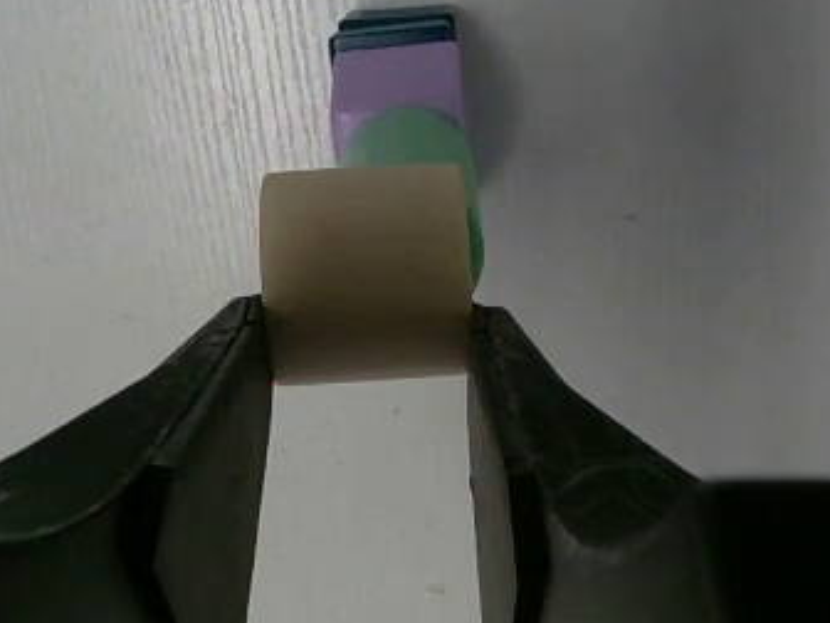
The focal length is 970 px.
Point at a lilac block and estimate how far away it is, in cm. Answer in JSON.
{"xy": [416, 72], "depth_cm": 22.6}
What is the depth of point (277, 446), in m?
0.317
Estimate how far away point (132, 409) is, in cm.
9.9
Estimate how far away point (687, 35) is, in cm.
27.3
